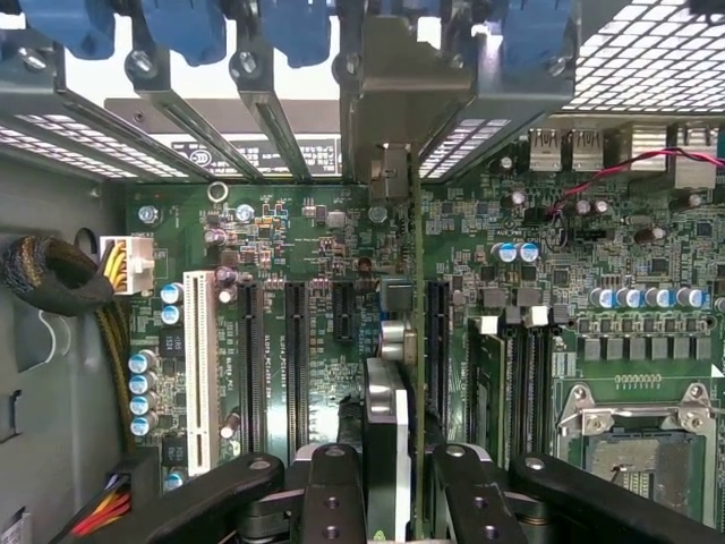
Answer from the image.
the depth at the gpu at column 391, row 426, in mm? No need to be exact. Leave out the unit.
114
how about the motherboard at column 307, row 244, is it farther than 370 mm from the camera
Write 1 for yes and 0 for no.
0
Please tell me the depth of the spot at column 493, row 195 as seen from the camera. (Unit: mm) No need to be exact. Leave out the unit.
198
